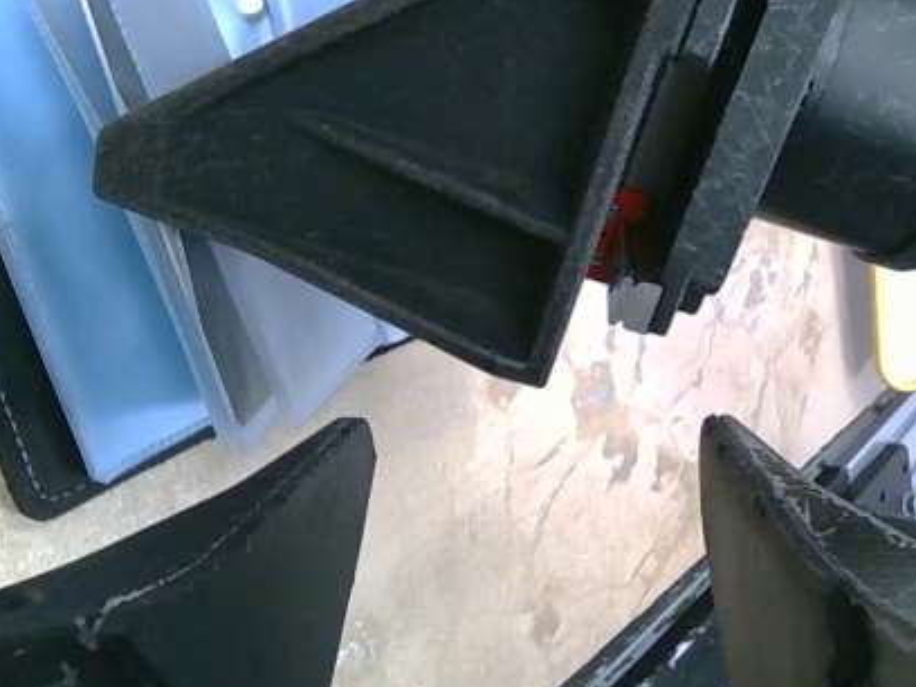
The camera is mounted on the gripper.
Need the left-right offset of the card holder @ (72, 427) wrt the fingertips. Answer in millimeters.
The lateral move that lines the hand up with the card holder @ (72, 427) is 86 mm to the left.
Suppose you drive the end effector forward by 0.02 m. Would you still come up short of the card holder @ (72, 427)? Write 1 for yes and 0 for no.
0
